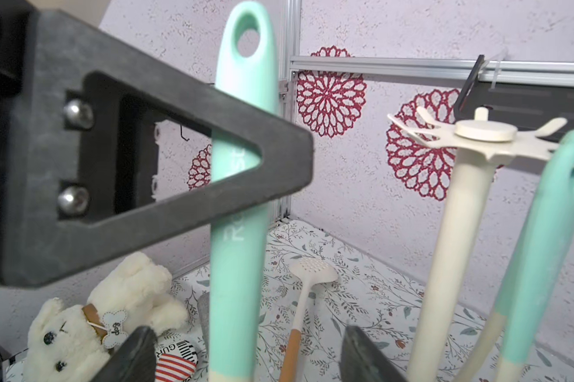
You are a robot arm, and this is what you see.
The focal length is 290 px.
The white teddy bear @ (77, 334) sits on which side of the fingers, left or right?
Answer:
Confirmed: left.
Project the fingertip-to-white teddy bear @ (77, 334) vector onto the approach axis: how long is it, in centimetres?
Answer:
About 22.4 cm.
